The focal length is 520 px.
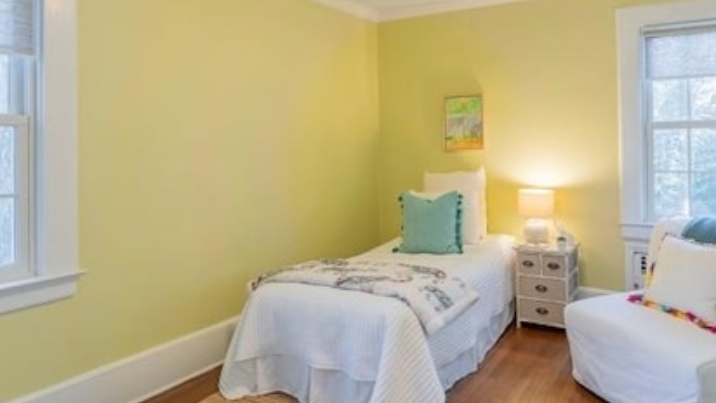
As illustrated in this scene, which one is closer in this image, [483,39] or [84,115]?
[84,115]

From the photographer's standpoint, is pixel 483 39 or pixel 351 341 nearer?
pixel 351 341

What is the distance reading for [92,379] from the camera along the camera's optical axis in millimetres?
2679

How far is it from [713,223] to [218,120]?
2827mm

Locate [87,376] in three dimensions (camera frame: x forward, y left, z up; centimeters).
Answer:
(267, 125, -81)

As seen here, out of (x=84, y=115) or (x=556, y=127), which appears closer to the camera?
(x=84, y=115)

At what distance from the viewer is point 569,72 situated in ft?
11.9

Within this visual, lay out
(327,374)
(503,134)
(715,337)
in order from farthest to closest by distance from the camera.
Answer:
(503,134)
(327,374)
(715,337)

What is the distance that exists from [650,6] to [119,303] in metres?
3.68

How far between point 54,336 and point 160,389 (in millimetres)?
649

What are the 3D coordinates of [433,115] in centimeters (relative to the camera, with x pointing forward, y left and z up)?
(428, -64, 72)

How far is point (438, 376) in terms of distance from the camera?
2.62 m

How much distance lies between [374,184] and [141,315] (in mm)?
2236

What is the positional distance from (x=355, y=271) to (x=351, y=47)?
2.20 m

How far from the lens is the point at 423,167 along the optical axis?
4.38m

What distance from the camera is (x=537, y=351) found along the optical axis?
126 inches

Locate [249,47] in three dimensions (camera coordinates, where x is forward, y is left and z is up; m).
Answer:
(3.39, 0.68, 0.99)

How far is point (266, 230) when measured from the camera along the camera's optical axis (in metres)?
3.58

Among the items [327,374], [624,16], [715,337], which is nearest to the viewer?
[715,337]

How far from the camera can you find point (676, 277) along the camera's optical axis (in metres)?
2.45

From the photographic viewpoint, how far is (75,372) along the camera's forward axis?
2.64m

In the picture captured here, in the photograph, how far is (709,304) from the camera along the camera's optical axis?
228 cm

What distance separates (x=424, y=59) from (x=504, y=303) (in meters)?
2.07
